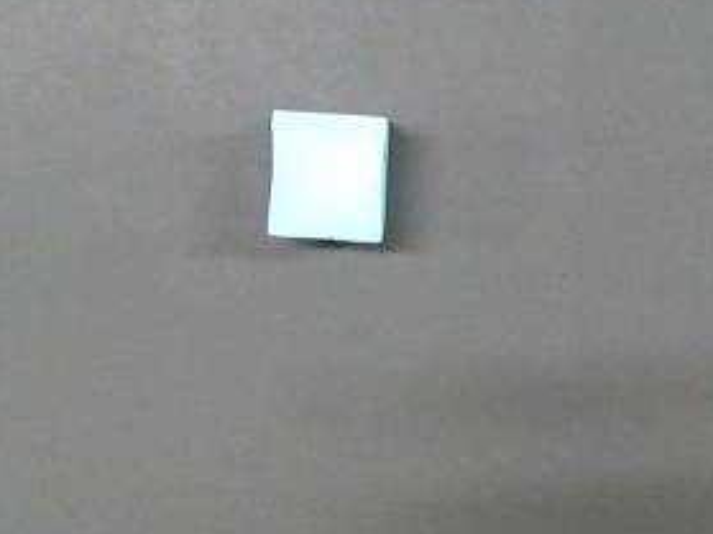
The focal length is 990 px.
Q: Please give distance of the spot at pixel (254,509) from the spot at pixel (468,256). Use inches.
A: 7.8 in
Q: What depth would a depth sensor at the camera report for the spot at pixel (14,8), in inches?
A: 22.0 in
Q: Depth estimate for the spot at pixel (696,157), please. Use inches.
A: 21.5 in
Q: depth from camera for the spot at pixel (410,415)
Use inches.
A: 22.6 in
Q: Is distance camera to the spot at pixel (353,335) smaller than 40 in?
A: Yep
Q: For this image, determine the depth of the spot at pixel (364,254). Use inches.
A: 22.2 in
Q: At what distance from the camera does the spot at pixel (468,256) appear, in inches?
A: 22.1 in
